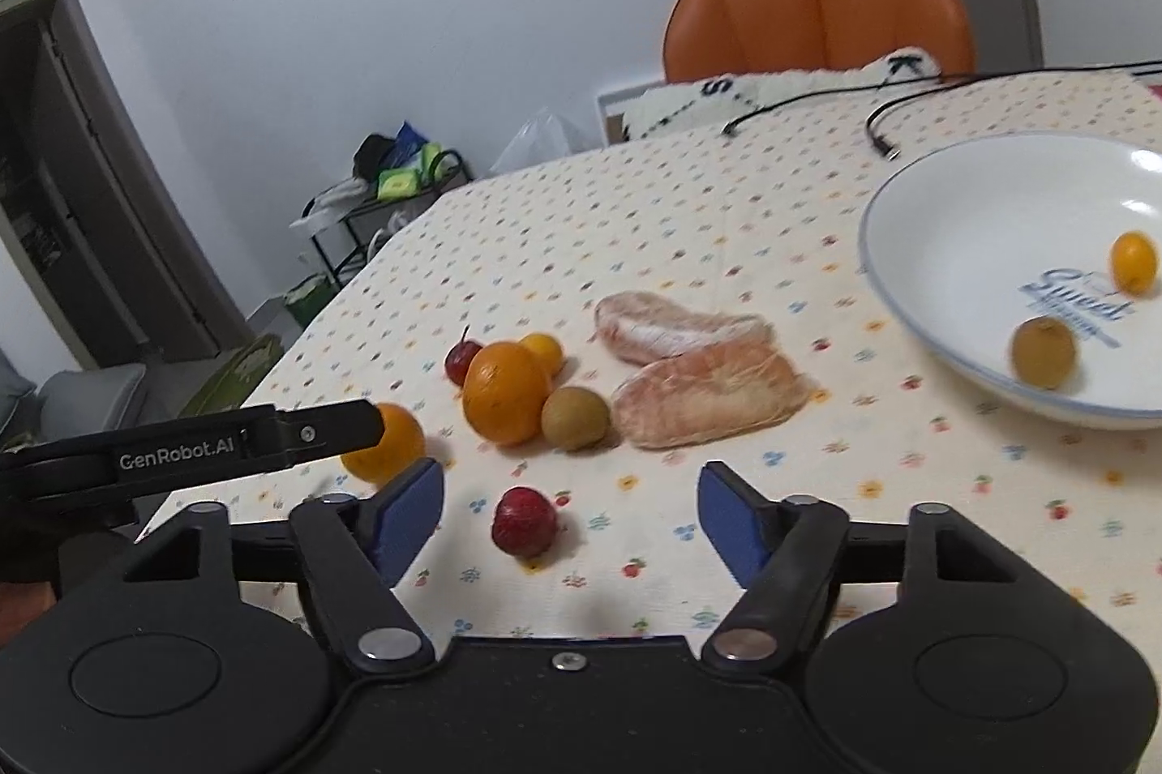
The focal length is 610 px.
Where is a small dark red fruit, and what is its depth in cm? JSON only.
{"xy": [526, 516], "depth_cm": 19.9}
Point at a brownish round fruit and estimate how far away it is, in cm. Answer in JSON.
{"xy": [1044, 351], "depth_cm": 15.5}
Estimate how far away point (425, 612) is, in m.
0.198
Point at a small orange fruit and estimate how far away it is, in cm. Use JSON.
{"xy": [400, 428], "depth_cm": 25.5}
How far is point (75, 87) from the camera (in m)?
1.878
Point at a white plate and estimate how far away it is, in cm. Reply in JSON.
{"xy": [986, 234], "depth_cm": 23.8}
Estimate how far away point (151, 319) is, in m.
2.688
